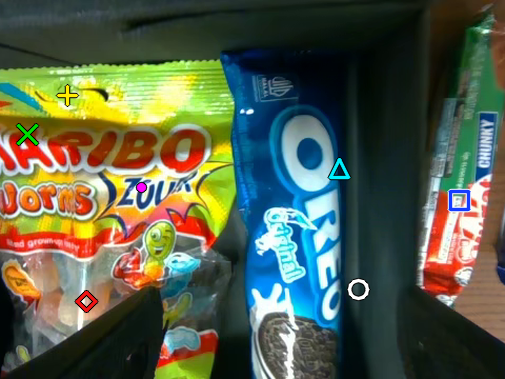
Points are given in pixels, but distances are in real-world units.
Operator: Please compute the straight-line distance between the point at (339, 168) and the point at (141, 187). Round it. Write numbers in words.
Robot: three inches
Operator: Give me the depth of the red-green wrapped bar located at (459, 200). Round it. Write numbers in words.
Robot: six inches
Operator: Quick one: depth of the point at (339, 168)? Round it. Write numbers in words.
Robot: five inches
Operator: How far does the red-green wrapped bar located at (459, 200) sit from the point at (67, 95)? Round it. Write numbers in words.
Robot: seven inches
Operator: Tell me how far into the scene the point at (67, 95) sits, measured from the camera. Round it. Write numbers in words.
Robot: six inches
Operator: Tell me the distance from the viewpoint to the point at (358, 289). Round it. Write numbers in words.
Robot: six inches
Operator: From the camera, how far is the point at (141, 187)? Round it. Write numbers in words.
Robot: six inches
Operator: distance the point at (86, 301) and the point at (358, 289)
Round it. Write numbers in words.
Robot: five inches
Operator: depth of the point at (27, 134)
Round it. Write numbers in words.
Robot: six inches
